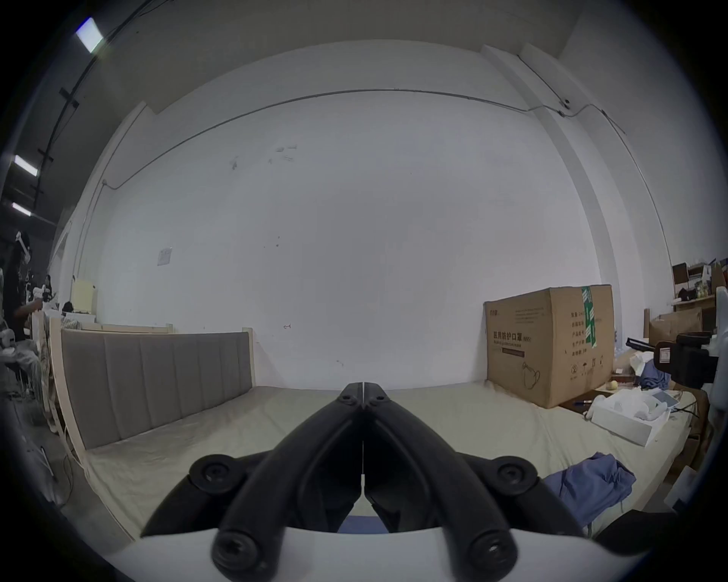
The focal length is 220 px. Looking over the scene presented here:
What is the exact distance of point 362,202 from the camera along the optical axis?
139.4 cm

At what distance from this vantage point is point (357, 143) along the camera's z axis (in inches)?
58.26

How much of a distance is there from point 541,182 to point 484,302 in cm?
137.2

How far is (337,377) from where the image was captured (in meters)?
1.239

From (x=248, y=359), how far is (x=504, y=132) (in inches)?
115.89

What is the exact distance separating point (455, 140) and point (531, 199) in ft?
2.696

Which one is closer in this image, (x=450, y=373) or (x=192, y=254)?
(x=450, y=373)

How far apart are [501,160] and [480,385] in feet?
5.905

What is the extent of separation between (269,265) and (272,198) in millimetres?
539

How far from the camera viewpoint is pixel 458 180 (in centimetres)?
138.3

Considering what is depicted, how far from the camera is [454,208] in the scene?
1.351 metres

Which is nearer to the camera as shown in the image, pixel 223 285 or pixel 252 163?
pixel 223 285

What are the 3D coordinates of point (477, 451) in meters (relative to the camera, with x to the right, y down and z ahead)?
(0.326, 0.459, 0.453)

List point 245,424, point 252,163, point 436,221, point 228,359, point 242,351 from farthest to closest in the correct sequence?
point 252,163 → point 436,221 → point 242,351 → point 228,359 → point 245,424

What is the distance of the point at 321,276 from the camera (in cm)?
133.5

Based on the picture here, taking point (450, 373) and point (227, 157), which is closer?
point (450, 373)

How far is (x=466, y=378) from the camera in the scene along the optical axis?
1189 mm

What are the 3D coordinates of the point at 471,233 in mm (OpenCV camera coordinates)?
(729, -401, 1319)

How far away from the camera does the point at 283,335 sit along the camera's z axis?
129.5 cm

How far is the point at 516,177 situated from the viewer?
1.368 meters

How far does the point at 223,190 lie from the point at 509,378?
2.507 meters

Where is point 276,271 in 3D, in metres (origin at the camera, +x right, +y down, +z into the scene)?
(-0.585, -0.140, 1.359)

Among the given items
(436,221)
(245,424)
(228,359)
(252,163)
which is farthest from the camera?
(252,163)
